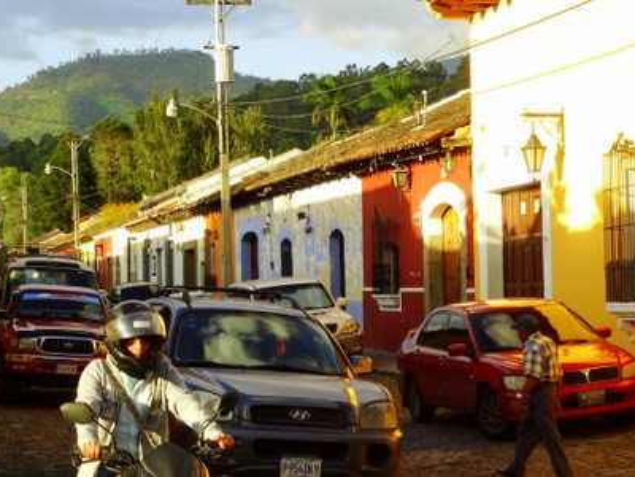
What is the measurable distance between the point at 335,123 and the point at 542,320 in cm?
5074

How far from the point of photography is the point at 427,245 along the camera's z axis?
2500 centimetres

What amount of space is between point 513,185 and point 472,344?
780cm

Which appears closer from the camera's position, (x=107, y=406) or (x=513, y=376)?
(x=107, y=406)

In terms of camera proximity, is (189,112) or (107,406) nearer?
(107,406)

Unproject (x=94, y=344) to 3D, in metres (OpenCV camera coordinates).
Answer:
(-3.29, 1.56, 17.07)

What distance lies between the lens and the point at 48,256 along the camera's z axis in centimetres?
2797

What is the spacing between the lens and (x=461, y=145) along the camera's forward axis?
23.1 meters

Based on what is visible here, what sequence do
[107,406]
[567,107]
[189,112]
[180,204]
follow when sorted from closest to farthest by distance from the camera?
[107,406] → [567,107] → [180,204] → [189,112]

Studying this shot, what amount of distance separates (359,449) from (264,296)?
3.54 metres

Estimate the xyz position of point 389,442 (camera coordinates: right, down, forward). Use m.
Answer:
(0.52, 1.48, 8.43)

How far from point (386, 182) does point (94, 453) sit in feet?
73.1

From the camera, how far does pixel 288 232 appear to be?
35.0m

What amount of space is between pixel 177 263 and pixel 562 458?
4210cm

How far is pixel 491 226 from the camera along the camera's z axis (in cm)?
2243

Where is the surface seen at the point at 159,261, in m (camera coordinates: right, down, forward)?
(-7.59, 1.11, 55.66)

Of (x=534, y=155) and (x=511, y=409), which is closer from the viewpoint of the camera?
(x=511, y=409)

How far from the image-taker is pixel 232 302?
1043 cm

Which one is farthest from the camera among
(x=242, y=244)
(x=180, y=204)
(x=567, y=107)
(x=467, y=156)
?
(x=180, y=204)

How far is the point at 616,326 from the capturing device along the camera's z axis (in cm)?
1796

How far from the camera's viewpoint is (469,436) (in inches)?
539

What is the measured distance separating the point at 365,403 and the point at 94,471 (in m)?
3.60

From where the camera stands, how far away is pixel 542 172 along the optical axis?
20153 millimetres
